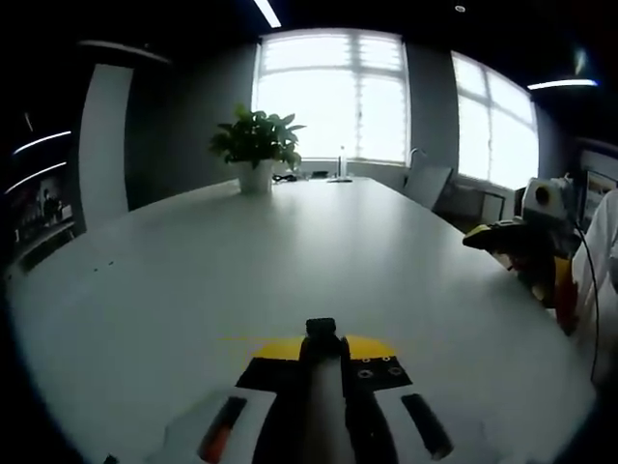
Question: How far into the scene is the small black plastic buckle at (321, 336), counting from the camera (m)?
Answer: ~0.12 meters

Question: Which has the larger distance to the camera, the white table at (290, 242) or the potted plant at (256, 145)?
Answer: the potted plant

Question: Pixel (390, 157) — depth (m)?
Answer: ~2.01 meters

Question: If I'm looking through this camera, how far away is pixel (181, 191) (m)?
Answer: ~2.17 meters

Question: Measure how far the potted plant at (256, 145) and the small black plastic buckle at (321, 336) are from each other. Use m.
Answer: ~0.73 meters

Question: If I'm looking through this camera, how far away is pixel (220, 109) (m)?
Answer: ~1.81 meters

Question: i need the depth for pixel (314, 139)
Use m.
Answer: ~2.03 meters

Question: Report the depth value at pixel (256, 316). Use m.
Answer: ~0.14 meters

